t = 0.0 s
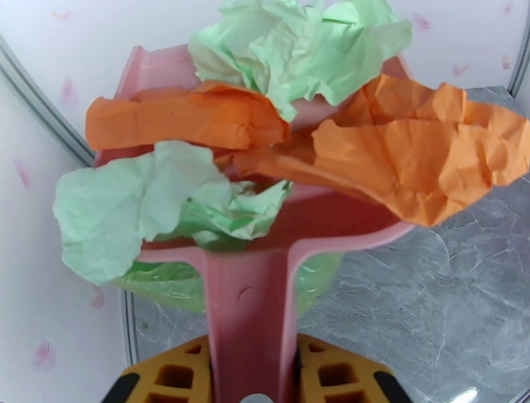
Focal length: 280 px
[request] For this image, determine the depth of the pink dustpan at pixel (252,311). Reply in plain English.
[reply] The range from the camera to the pink dustpan at pixel (252,311) is 2.7 inches.
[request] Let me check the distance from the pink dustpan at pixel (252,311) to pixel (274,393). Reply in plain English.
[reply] The distance separating the pink dustpan at pixel (252,311) and pixel (274,393) is roughly 1.0 inches.
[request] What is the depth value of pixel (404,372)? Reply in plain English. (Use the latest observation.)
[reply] In camera coordinates, pixel (404,372) has a depth of 12.4 inches.
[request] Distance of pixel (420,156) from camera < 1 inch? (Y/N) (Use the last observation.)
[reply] N
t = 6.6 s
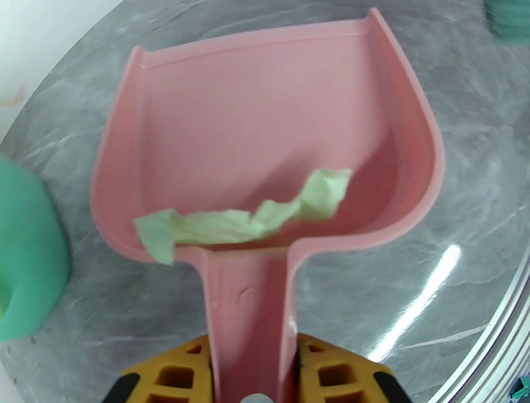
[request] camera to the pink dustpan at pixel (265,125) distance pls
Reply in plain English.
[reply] The range from the camera to the pink dustpan at pixel (265,125) is 4.7 inches.
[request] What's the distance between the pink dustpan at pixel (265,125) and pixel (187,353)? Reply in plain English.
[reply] The straight-line distance between the pink dustpan at pixel (265,125) and pixel (187,353) is 3.8 inches.
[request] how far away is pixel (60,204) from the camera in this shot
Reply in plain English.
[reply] The distance between the camera and pixel (60,204) comes out to 10.5 inches.
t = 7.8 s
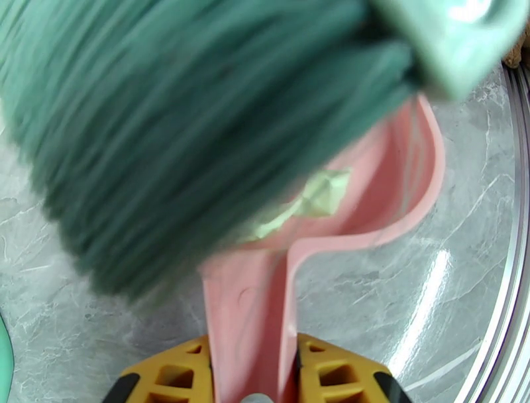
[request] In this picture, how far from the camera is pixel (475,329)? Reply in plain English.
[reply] The distance between the lens and pixel (475,329) is 5.6 inches.
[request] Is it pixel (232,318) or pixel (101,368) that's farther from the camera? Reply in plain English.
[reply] Between pixel (232,318) and pixel (101,368), the greater distance from the camera belongs to pixel (101,368).
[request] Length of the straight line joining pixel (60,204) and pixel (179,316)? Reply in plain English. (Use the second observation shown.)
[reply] A straight line from pixel (60,204) to pixel (179,316) would be 7.8 inches long.
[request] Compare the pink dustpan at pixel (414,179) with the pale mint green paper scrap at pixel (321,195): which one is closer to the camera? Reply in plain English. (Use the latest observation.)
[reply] Checking the pink dustpan at pixel (414,179) against the pale mint green paper scrap at pixel (321,195), the one with less depth is the pink dustpan.
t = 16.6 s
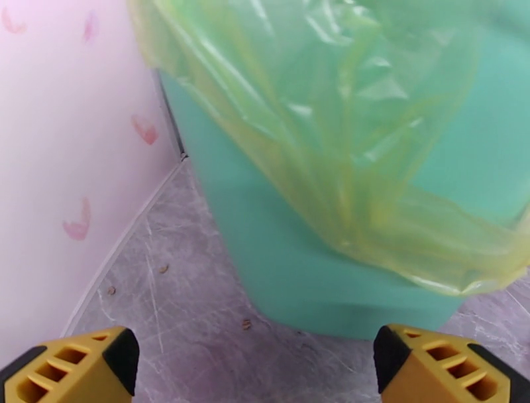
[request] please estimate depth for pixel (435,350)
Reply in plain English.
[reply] Along the camera's viewing axis, pixel (435,350) is 2.7 inches out.
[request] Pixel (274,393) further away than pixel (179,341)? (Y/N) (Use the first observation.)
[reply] N
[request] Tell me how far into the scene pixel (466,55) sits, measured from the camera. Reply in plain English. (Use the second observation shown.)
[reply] The distance between the camera and pixel (466,55) comes out to 9.4 inches.
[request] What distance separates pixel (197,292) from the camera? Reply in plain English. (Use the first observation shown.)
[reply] Relative to the camera, pixel (197,292) sits at a depth of 7.0 inches.
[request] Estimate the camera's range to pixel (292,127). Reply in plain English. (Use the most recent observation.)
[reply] Pixel (292,127) sits 2.6 inches from the camera.
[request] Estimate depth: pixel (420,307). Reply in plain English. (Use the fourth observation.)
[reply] Pixel (420,307) sits 5.0 inches from the camera.
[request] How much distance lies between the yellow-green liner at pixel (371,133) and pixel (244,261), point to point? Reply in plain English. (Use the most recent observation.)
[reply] The distance of the yellow-green liner at pixel (371,133) from pixel (244,261) is about 4.0 inches.
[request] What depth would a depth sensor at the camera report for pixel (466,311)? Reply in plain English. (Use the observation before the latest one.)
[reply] Pixel (466,311) appears at a camera distance of 5.9 inches.
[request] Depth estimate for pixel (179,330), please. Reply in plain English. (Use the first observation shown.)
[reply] Along the camera's viewing axis, pixel (179,330) is 16.5 inches out.
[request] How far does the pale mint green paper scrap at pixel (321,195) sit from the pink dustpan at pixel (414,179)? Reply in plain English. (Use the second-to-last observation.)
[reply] The real-world distance between the pink dustpan at pixel (414,179) and the pale mint green paper scrap at pixel (321,195) is approximately 1.6 inches.
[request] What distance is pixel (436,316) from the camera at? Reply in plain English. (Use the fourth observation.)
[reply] The z-distance from the camera to pixel (436,316) is 5.5 inches.
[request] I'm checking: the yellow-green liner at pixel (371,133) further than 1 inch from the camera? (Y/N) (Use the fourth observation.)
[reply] Y
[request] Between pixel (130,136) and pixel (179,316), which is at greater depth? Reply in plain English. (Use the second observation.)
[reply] Of the two, pixel (130,136) and pixel (179,316), the farther is pixel (179,316).
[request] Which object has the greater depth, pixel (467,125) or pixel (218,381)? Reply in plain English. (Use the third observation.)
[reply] Comparing pixel (467,125) with pixel (218,381), the object at greater depth is pixel (467,125).
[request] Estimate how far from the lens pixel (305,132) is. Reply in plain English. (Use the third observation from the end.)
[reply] The distance between the lens and pixel (305,132) is 4.6 inches.
